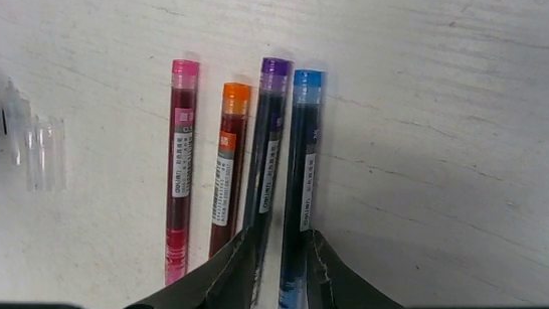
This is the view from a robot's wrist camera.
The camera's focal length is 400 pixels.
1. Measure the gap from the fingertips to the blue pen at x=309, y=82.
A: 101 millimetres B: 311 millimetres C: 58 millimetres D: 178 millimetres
C: 58 millimetres
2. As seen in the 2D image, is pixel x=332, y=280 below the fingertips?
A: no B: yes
B: yes
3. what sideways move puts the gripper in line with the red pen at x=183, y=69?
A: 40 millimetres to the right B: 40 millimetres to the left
B: 40 millimetres to the left
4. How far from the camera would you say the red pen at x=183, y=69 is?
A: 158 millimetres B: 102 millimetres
A: 158 millimetres
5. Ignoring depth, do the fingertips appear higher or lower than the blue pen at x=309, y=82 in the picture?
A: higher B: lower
B: lower
